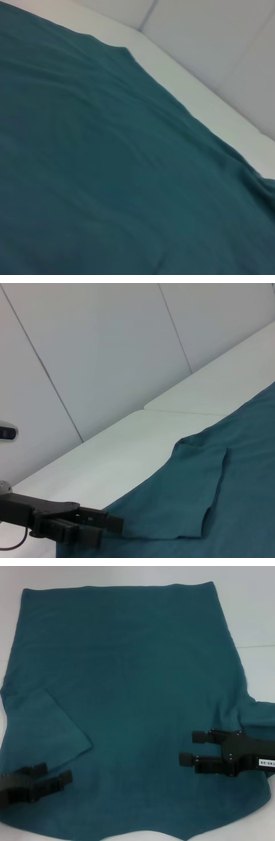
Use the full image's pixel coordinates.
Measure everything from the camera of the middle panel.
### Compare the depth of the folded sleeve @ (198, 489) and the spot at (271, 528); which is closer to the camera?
The nearer one is the spot at (271, 528).

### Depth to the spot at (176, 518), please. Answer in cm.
Around 42.5 centimetres.

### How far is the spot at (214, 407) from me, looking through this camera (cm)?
Its depth is about 70.7 centimetres.

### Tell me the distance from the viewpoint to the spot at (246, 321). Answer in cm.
Around 111.7 centimetres.

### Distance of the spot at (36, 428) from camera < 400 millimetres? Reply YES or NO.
NO

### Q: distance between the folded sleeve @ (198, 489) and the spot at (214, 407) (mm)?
281 millimetres

